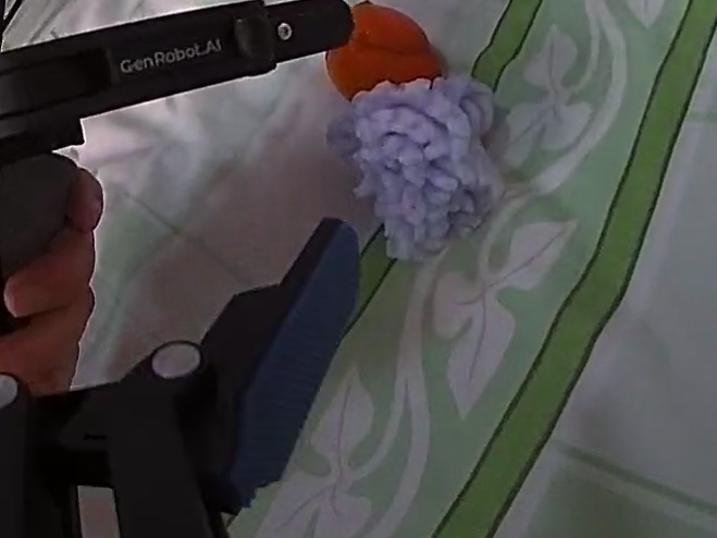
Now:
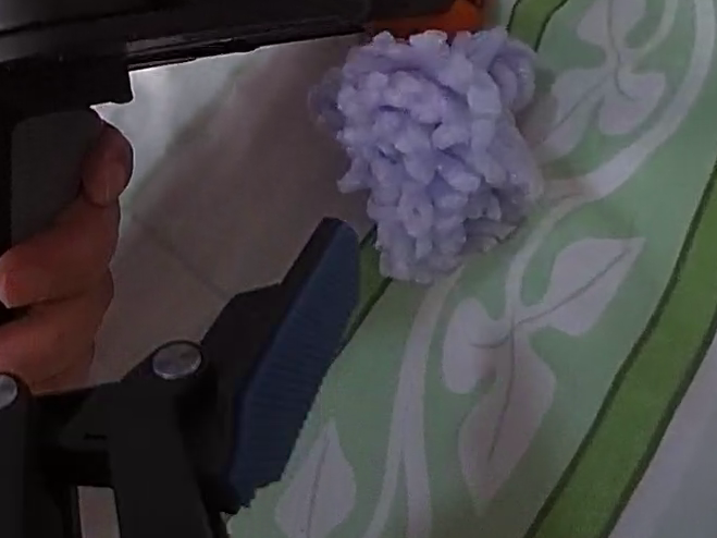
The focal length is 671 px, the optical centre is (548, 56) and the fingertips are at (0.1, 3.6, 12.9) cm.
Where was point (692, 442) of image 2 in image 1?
[614, 355]
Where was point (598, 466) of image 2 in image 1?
[547, 375]
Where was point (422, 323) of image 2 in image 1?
[418, 291]
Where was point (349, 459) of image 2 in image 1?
[368, 389]
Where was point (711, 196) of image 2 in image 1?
[623, 188]
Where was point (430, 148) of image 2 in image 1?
[423, 160]
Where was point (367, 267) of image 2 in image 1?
[368, 261]
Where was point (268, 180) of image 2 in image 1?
[294, 194]
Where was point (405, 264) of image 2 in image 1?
[406, 246]
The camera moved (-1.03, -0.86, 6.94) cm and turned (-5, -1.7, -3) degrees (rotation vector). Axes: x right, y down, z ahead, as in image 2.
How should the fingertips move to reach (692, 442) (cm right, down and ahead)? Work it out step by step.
Same point in image 1: (614, 355)
Lens distortion: too large to triangulate
Depth by eye ≈ 12.5 cm
Right of the camera ≈ 3.1 cm
Down from the camera ≈ 8.3 cm
From the fingertips = (right, down, depth) - fingertips = (3.1, 8.3, 12.5) - (0.1, 3.6, 12.9) = (3.0, 4.7, -0.4) cm
Would the fingertips close on that exact spot? no
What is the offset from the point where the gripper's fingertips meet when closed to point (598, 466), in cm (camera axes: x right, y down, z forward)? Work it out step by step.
Same point in image 1: (547, 375)
Lens distortion: too large to triangulate
Depth by eye ≈ 12.6 cm
Right of the camera ≈ 1.1 cm
Down from the camera ≈ 8.9 cm
From the fingertips = (right, down, depth) - fingertips = (1.1, 8.9, 12.6) - (0.1, 3.6, 12.9) = (1.0, 5.3, -0.3) cm
Would the fingertips close on that exact spot? no
